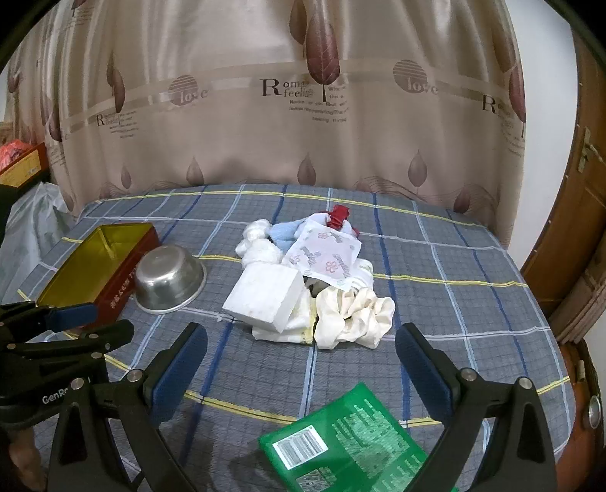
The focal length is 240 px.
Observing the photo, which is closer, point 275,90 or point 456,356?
point 456,356

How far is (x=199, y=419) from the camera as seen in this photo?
0.16 metres

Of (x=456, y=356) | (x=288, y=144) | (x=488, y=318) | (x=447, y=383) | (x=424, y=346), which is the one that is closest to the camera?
(x=447, y=383)

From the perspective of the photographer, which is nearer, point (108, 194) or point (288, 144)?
point (288, 144)

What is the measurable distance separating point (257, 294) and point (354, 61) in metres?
0.46

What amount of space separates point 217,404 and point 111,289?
8.46 inches

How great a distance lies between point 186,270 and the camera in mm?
297

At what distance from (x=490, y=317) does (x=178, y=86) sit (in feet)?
2.49

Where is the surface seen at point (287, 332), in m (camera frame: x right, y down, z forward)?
(-0.017, 0.093, 0.239)

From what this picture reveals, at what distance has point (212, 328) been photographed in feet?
0.84

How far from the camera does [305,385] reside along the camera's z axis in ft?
0.67

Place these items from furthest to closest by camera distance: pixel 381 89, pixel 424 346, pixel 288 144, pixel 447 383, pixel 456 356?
pixel 288 144
pixel 381 89
pixel 456 356
pixel 424 346
pixel 447 383

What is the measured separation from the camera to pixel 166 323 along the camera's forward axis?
25.5cm

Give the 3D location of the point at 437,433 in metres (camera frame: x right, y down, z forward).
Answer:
(0.137, 0.185, 0.150)

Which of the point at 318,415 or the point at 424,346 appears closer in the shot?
the point at 424,346

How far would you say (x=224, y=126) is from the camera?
468mm

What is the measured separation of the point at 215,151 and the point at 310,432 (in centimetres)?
56.1

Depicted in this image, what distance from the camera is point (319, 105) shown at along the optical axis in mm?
393

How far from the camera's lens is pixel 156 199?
0.54 meters

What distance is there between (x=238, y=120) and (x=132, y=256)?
0.36m

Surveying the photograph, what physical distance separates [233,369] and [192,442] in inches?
3.71

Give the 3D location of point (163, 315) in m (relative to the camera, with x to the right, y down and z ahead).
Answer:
(-0.185, 0.091, 0.264)

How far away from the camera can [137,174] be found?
0.55 m
